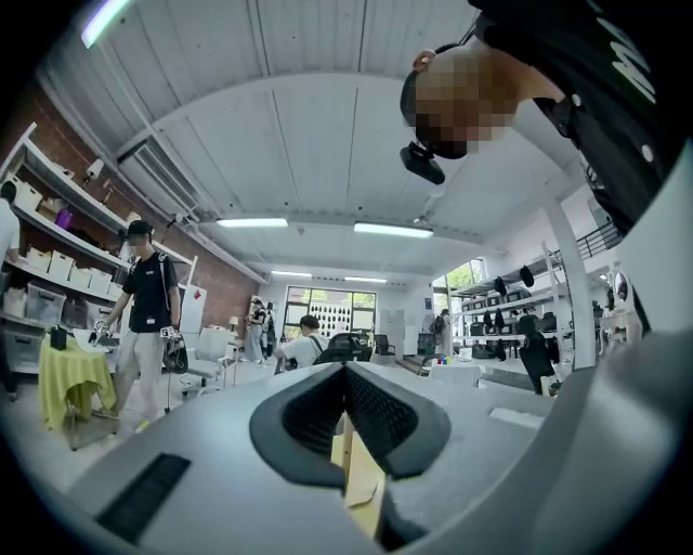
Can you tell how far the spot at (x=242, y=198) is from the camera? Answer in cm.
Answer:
That's 227.0 cm.
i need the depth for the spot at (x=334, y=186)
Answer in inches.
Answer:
Approximately 82.5 in.
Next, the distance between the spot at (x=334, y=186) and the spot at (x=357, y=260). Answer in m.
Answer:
About 2.541 m apart.
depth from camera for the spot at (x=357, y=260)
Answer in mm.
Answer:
4470 mm from the camera.
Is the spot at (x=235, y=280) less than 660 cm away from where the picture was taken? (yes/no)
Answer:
Yes.
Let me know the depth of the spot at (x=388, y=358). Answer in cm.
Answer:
Roughly 532.9 cm.
